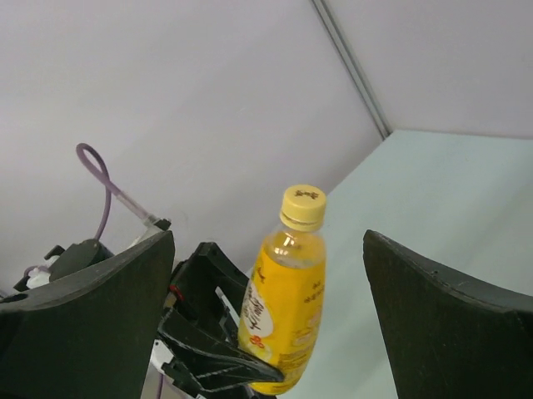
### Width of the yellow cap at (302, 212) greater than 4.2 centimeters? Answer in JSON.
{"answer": false}

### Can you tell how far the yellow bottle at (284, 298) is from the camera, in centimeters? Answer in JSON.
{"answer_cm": 24.6}

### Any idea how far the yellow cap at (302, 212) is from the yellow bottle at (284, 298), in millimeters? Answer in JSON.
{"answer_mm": 73}

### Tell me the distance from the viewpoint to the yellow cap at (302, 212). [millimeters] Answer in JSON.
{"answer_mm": 216}

